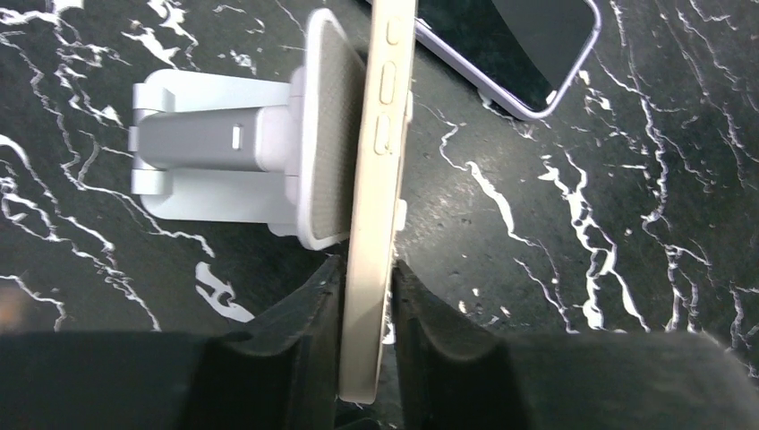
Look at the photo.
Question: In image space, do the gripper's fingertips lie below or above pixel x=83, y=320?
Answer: above

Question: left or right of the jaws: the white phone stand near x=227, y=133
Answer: left

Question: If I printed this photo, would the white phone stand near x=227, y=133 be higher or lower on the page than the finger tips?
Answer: higher

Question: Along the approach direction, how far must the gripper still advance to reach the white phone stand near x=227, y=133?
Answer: 0.9 inches

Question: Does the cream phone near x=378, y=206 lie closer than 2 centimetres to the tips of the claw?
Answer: no

